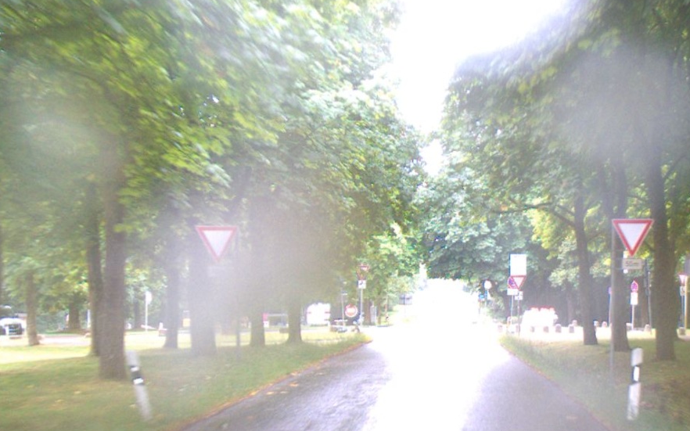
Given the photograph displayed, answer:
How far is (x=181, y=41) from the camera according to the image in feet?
62.1

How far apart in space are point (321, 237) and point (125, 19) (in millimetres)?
30221

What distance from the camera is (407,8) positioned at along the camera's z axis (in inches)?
745

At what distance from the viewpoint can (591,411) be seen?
59.5 ft

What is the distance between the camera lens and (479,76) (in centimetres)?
2631

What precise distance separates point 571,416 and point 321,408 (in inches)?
142

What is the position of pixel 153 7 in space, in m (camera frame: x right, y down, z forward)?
(-2.53, -2.64, 17.50)

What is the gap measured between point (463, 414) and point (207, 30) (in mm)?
6319

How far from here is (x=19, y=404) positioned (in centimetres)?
2262

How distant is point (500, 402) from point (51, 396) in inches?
353

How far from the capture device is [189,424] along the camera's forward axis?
17.2 metres

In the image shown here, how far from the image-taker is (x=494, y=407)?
1814 cm

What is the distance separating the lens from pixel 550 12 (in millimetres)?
19594

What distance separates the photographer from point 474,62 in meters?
25.5

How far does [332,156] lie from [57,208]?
817cm

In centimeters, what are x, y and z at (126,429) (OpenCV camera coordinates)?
(-255, 240, 1506)

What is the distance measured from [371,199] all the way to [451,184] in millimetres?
6831

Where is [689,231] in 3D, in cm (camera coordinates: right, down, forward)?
(1667, 72, 5997)
